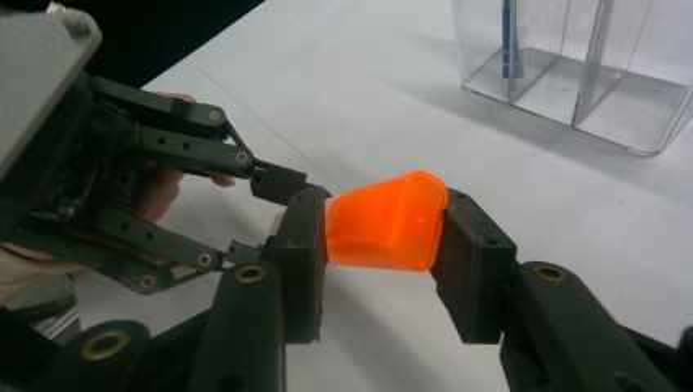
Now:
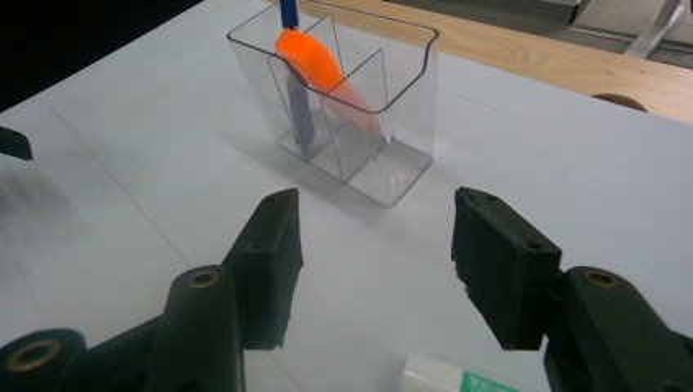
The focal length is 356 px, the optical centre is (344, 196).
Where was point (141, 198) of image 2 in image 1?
[310, 151]
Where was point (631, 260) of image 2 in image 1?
out of view
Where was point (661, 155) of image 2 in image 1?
out of view
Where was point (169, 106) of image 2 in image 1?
[320, 58]
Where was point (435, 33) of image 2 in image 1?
out of view
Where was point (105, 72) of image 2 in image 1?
[245, 31]
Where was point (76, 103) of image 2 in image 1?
[222, 63]
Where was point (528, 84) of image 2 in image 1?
out of view
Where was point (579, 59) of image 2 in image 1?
out of view
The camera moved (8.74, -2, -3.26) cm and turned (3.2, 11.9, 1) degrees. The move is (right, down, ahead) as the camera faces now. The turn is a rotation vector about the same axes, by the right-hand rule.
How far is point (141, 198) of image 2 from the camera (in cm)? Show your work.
In image 1: (310, 151)
Lens distortion: small
With the camera's turn undone = (310, 151) rotated by (-3.2, -11.9, -1) degrees = (232, 171)
Disparity in x = 232 - 141 = 91 px
Pixels from centre = 232 - 344 = -112 px
Depth = (focal length · move right - pixels from centre · move ahead) / disparity = (356 · 8.74 - (-112) · (-3.26)) / 91 = (3111.44 - 365.12) / 91 = 2746.32 / 91 = 30.2 cm
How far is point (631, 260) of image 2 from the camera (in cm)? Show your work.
In image 1: out of view, so can't triangulate
Estimated depth ≈ 19.8 cm
